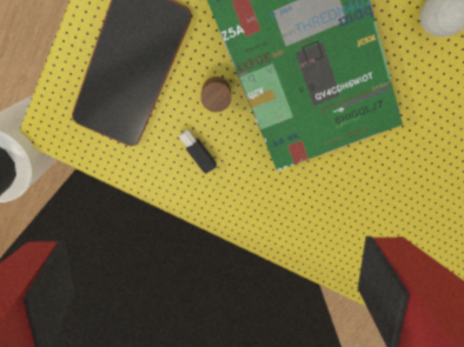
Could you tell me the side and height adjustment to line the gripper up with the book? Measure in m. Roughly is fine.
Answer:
0.09 m to the right, 0.01 m up
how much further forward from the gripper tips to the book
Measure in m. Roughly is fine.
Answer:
0.27 m
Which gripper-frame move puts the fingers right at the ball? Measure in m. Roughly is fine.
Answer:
0.20 m to the right, 0.04 m up, 0.26 m forward
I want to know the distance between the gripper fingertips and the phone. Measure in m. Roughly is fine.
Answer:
0.30 m
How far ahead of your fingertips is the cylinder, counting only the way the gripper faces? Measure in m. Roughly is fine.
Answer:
0.27 m
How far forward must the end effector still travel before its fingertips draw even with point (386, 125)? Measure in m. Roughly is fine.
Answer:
0.27 m
